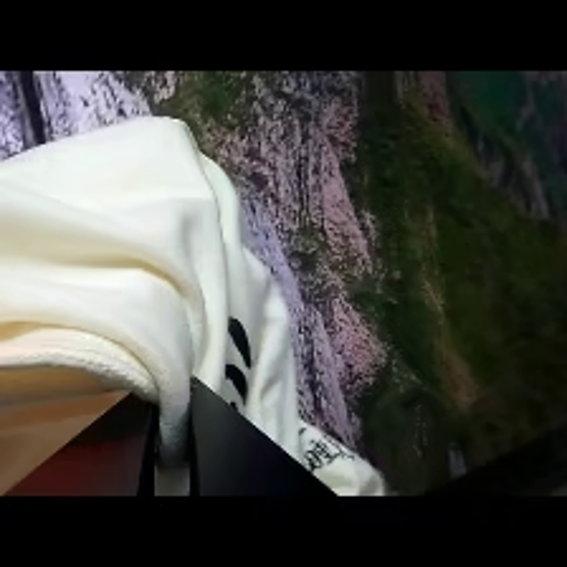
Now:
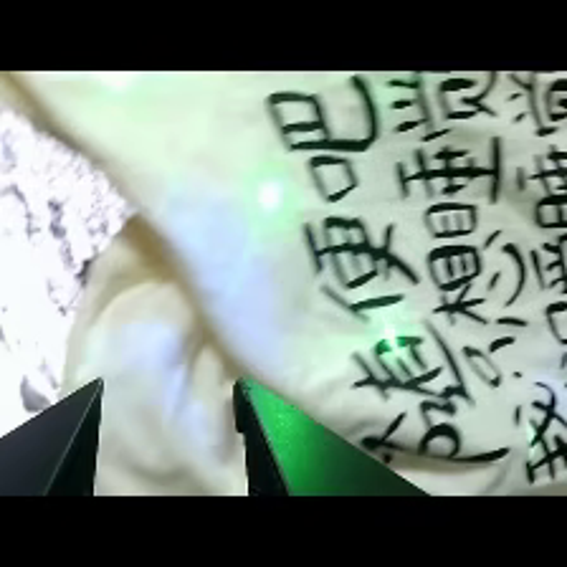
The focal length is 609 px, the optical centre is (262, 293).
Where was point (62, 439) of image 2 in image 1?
on the gripper
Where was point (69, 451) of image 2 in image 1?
on the gripper
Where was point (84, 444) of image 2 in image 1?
on the gripper
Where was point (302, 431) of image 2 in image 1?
on the gripper
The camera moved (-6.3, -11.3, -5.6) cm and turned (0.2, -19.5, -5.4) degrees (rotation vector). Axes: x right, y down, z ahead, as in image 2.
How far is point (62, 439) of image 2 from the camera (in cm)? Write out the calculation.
In image 1: it moves with the camera, so can't triangulate
Depth: about 11.9 cm
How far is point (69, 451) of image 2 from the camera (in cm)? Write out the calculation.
In image 1: it moves with the camera, so can't triangulate
Depth: about 12.4 cm
